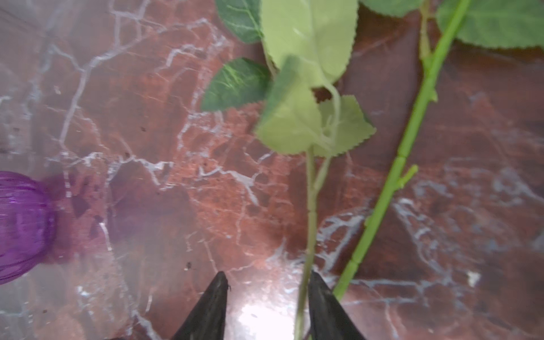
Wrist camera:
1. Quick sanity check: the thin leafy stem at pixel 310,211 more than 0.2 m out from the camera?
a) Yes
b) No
b
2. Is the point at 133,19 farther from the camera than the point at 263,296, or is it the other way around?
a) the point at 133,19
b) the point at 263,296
a
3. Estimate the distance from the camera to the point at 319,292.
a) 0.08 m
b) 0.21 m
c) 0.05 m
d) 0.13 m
a
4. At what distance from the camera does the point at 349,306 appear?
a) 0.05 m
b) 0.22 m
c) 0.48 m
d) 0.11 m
d
